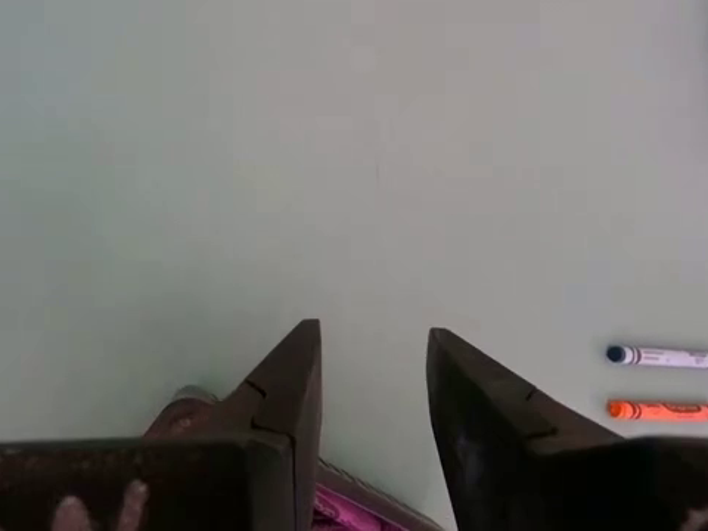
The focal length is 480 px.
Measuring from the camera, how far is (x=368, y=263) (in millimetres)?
195

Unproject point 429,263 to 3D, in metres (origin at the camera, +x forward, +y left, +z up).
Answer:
(0.206, -0.032, 0.001)

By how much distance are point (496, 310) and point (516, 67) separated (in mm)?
106

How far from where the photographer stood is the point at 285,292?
18.4 cm

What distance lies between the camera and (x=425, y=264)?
0.672 ft

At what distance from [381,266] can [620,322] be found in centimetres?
13.8

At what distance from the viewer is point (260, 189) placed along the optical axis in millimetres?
176

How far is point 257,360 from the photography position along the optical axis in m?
0.183

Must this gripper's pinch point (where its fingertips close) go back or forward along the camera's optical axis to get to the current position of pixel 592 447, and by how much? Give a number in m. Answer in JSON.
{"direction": "back", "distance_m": 0.057}

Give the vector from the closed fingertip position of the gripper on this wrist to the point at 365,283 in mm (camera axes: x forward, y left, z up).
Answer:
(87, 1, 12)

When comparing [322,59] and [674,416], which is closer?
[322,59]

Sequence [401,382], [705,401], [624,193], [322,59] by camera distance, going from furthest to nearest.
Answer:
1. [705,401]
2. [624,193]
3. [401,382]
4. [322,59]

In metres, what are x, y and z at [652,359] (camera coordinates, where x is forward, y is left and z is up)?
(0.253, -0.154, -0.048)

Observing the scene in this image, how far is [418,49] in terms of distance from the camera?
0.623ft

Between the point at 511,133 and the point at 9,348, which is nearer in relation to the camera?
the point at 9,348

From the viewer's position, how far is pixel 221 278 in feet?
0.573

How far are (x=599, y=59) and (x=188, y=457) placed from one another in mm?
248

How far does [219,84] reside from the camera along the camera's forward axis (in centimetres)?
16.7

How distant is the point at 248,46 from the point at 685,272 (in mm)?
248

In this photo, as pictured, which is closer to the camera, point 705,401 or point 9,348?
point 9,348

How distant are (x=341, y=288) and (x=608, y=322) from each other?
145mm

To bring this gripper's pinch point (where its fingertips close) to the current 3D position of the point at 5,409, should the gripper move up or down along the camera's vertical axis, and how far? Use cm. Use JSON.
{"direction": "down", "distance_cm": 2.9}

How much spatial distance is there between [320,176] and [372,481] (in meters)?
0.132

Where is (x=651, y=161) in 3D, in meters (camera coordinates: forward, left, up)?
(0.242, -0.146, 0.051)

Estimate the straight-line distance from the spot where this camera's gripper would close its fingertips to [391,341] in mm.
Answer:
96

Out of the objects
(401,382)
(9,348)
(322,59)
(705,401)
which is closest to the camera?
(9,348)

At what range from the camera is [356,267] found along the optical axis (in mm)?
194
